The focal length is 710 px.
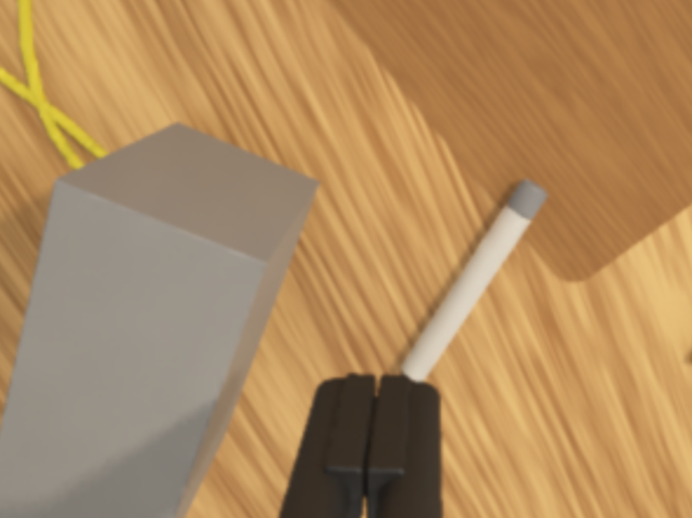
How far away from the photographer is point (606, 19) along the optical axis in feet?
0.821

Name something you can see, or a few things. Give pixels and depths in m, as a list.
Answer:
- box [137, 348]: 0.210 m
- marker [475, 280]: 0.278 m

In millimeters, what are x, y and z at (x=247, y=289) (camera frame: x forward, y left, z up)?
(199, 27, -9)

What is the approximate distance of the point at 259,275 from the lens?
0.197 metres

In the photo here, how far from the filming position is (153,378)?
213 millimetres

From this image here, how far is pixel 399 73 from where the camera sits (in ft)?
0.873

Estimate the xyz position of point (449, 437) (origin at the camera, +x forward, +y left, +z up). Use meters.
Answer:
(0.318, -0.047, -0.082)

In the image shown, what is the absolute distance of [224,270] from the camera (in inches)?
7.80

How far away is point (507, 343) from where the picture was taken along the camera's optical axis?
29.9 centimetres

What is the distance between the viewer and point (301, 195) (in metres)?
0.259

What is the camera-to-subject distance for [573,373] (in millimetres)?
300
